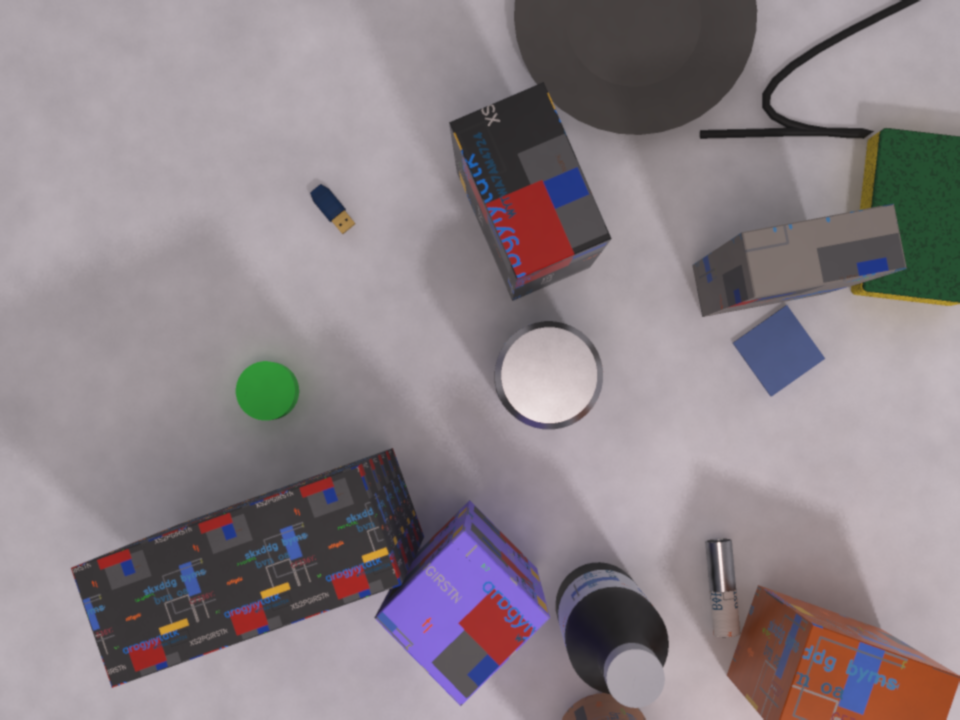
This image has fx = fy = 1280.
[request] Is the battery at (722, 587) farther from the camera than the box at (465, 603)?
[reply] Yep.
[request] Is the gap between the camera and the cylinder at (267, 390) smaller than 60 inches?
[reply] Yep.
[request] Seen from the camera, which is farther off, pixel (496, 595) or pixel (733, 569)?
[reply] Pixel (733, 569).
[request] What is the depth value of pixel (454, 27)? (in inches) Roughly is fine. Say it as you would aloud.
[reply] Thirty-five inches.
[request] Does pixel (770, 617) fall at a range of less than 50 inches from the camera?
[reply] Yep.
